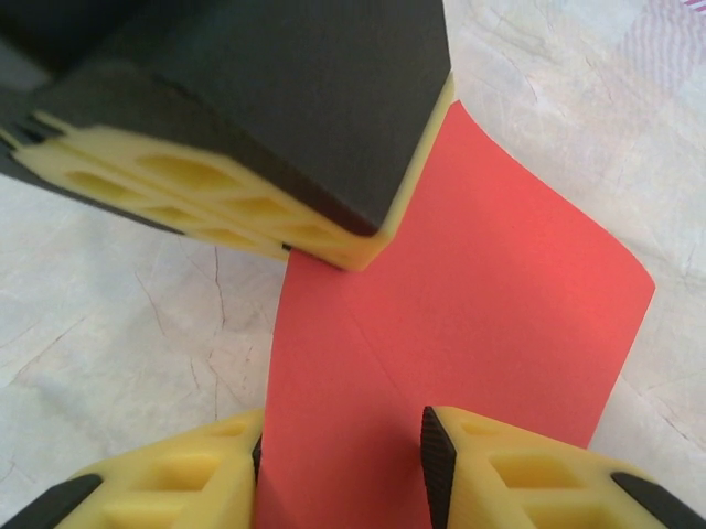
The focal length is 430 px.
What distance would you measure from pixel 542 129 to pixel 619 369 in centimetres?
13.3

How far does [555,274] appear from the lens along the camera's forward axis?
15.6 cm

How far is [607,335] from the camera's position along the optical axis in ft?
0.48

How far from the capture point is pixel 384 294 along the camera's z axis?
0.392 ft

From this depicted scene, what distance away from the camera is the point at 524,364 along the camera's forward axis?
0.433 feet

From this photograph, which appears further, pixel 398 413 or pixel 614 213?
pixel 614 213

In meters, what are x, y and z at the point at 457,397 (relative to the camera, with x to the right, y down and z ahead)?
(0.030, 0.036, 0.119)

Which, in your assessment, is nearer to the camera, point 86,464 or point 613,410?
point 86,464

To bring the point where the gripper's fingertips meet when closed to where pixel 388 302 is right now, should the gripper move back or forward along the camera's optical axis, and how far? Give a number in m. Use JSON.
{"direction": "forward", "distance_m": 0.026}

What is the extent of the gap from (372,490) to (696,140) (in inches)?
10.85

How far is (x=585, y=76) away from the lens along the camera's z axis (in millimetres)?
268

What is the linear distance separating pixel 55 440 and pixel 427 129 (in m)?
0.11

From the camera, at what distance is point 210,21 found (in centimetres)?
3.6

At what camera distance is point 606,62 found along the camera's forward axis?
0.29 m

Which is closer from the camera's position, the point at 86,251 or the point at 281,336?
the point at 281,336

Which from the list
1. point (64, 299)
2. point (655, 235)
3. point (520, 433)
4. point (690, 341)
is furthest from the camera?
point (655, 235)

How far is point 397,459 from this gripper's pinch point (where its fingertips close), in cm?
1.6

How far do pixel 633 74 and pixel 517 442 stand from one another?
30.8 centimetres

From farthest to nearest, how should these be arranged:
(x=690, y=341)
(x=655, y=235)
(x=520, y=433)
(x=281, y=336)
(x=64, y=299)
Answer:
1. (x=655, y=235)
2. (x=690, y=341)
3. (x=64, y=299)
4. (x=281, y=336)
5. (x=520, y=433)

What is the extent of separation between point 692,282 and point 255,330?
0.576 ft

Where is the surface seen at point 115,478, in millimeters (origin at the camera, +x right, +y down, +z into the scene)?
(-34, 31, 62)

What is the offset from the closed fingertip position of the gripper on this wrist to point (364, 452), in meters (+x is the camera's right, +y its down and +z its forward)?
(0.002, 0.007, 0.005)

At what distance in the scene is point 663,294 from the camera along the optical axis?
6.63 inches

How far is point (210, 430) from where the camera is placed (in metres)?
0.08

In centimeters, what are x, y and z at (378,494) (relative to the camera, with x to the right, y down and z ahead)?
(0.7, 5.0, 9.5)

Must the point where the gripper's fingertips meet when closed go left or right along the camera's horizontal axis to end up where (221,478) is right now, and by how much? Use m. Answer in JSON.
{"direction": "left", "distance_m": 0.020}

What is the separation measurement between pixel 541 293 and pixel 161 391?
12.2 cm
